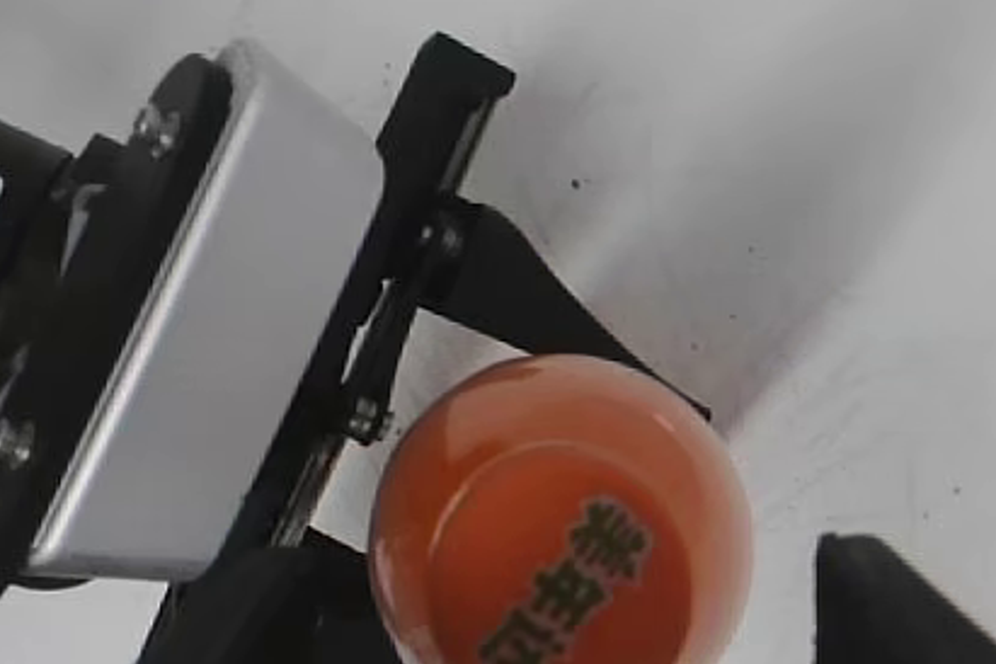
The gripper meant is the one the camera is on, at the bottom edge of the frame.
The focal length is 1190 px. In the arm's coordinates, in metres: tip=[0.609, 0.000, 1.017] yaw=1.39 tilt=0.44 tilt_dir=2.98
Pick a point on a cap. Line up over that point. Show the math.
Cap: at (563, 577)
Where the gripper would land: (566, 603)
Error right in the picture: about 0.000 m
Error up in the picture: about 0.003 m
Picture right, in the arm's axes = (cos(yaw), sin(yaw)) = (cos(1.39), sin(1.39)) = (0.180, 0.984)
Picture up, in the arm's axes = (-sin(yaw), cos(yaw)) = (-0.984, 0.180)
Move = error right * picture right + error up * picture up = 0.000 * (0.180, 0.984) + 0.003 * (-0.984, 0.180) = (-0.003, 0.001) m
New position = tip + move = (0.609, 0.000) + (-0.003, 0.001) = (0.606, 0.001) m
Length of the move = sqrt((-0.003)^2 + 0.001^2) = 0.003 m
Lined up to begin with (within 0.02 m)? 0.003 < 0.02, so yes
